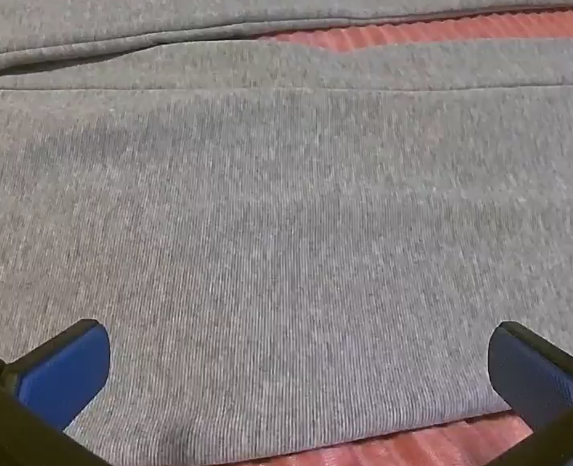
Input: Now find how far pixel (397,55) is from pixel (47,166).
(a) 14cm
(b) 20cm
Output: (b)
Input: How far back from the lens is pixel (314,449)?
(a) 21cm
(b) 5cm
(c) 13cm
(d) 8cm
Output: (a)
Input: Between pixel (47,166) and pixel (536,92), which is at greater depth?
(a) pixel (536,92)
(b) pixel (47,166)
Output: (a)
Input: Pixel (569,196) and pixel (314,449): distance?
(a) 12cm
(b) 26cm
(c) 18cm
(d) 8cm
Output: (c)
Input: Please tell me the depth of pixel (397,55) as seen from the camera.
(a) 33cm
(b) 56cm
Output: (a)
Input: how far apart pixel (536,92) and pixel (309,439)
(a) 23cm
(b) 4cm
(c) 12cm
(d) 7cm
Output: (a)
